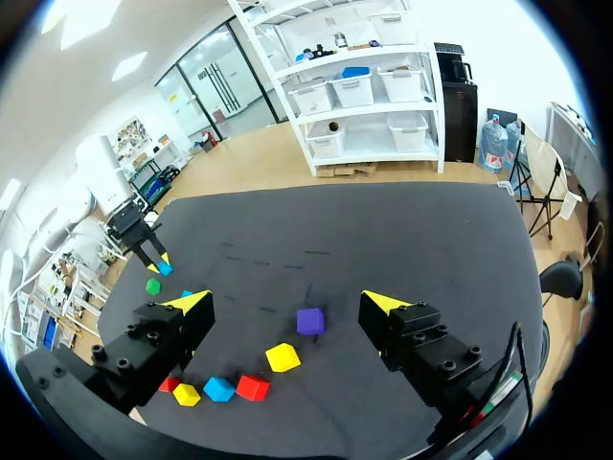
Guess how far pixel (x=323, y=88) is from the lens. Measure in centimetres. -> 117.0
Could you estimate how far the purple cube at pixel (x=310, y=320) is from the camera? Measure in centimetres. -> 23.5
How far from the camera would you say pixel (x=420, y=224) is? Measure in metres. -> 0.292
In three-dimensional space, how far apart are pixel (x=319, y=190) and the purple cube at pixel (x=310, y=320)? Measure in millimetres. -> 301
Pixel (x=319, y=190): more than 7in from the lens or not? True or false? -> True
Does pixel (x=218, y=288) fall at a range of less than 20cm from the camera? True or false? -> False
